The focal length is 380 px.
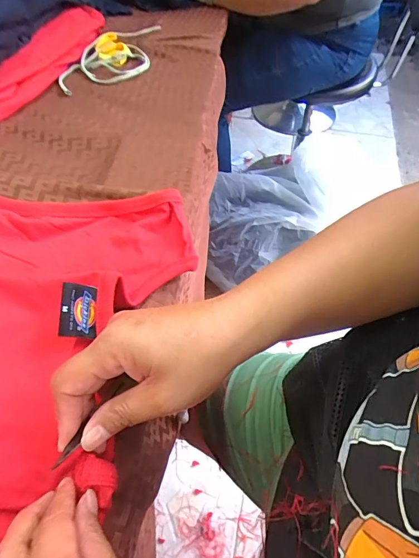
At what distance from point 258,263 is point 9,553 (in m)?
0.847

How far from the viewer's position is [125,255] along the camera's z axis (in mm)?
346

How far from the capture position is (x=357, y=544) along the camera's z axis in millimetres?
199

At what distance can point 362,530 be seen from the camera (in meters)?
0.200

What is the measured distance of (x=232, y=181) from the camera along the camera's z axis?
1.047 meters

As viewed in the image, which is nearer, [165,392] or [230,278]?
[165,392]

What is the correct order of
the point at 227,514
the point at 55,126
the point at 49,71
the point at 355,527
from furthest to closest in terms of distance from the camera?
the point at 227,514 → the point at 49,71 → the point at 55,126 → the point at 355,527

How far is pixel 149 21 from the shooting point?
780mm

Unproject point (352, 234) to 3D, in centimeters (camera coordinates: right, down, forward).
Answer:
(10.0, -3.1, 26.8)

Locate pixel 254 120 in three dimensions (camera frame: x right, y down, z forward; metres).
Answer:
(0.213, -0.746, 1.790)

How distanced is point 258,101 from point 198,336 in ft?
3.245

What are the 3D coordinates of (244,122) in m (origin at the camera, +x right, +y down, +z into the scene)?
(0.166, -0.737, 1.793)

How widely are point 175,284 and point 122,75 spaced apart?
0.434 meters

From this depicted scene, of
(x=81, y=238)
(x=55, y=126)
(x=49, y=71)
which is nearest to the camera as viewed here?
(x=81, y=238)

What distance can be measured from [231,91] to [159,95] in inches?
19.40

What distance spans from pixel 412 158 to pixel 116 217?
1714 mm

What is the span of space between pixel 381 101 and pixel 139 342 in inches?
87.50

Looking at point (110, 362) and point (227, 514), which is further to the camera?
point (227, 514)

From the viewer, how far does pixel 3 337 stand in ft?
0.948

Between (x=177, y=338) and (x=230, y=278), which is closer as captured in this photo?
(x=177, y=338)

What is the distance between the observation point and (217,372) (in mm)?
219

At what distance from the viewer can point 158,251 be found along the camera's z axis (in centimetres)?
35.1

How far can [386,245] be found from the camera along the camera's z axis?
0.840 ft
